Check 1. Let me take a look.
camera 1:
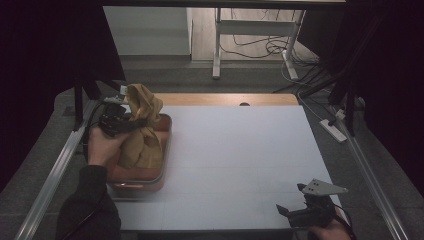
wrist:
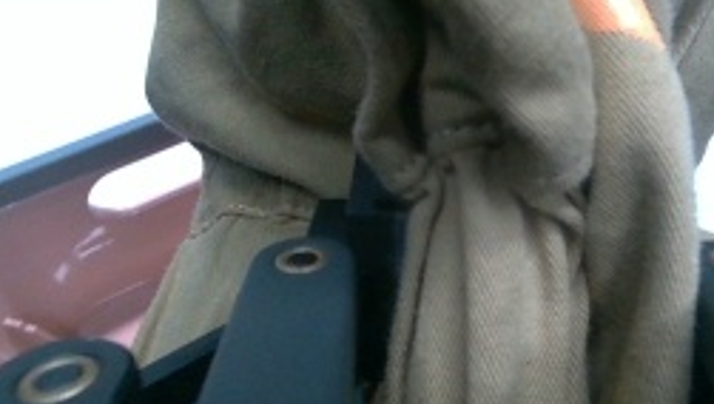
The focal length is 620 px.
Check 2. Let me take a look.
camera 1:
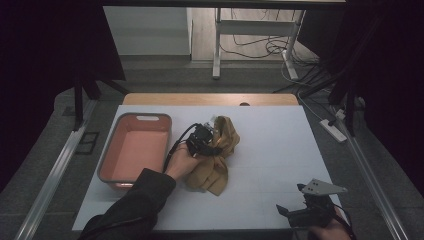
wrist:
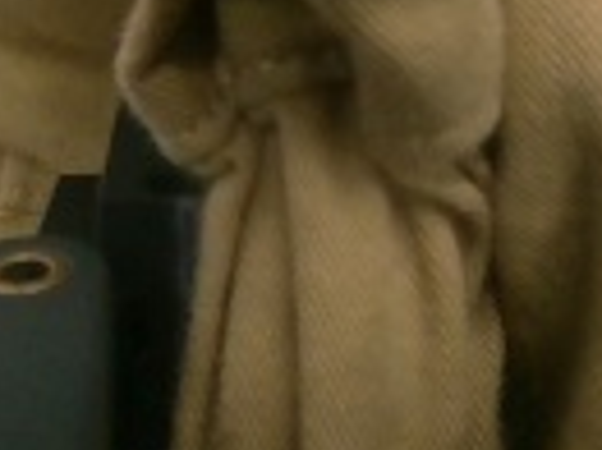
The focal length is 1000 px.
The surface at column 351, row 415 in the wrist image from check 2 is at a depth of 70 mm.
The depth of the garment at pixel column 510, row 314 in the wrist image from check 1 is 69 mm.
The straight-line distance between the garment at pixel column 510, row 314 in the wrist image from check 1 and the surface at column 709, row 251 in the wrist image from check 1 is 32 mm.
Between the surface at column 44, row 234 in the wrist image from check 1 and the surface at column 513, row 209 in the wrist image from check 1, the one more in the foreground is the surface at column 513, row 209 in the wrist image from check 1.
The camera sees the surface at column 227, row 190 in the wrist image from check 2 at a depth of 75 mm.
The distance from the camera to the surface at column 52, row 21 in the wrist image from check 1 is 381 mm.
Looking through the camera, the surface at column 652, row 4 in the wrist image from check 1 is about 72 mm away.
